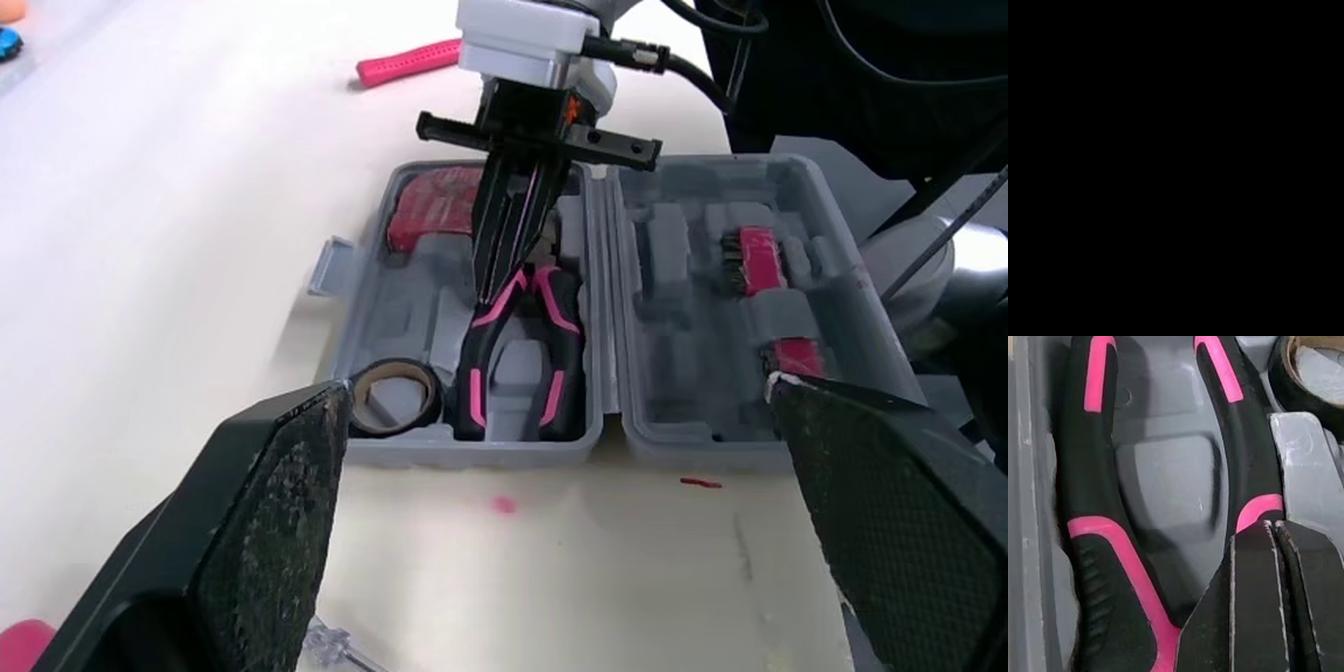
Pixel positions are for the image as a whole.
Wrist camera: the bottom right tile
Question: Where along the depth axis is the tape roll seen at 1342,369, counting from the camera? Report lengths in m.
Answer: 0.130 meters

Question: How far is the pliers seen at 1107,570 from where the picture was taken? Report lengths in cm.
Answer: 9.6 centimeters

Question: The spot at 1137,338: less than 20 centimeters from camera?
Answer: yep

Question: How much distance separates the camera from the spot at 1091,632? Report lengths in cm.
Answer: 9.1 centimeters

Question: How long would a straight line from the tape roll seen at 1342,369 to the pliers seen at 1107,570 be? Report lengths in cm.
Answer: 8.9 centimeters

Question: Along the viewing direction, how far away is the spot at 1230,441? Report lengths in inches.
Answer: 4.6 inches

